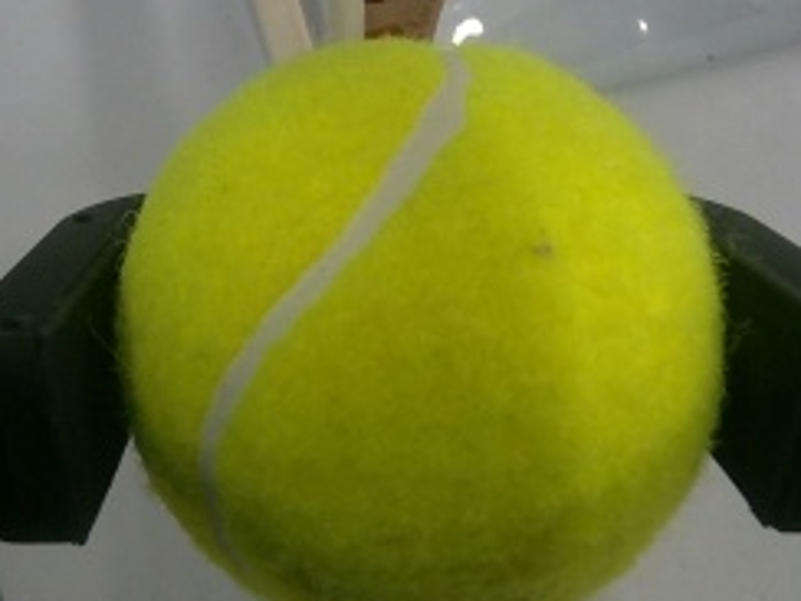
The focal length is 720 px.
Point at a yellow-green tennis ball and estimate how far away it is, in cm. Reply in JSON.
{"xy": [418, 313], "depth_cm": 6.3}
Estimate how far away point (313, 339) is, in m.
0.063
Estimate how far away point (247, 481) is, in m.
0.065
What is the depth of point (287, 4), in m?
0.170
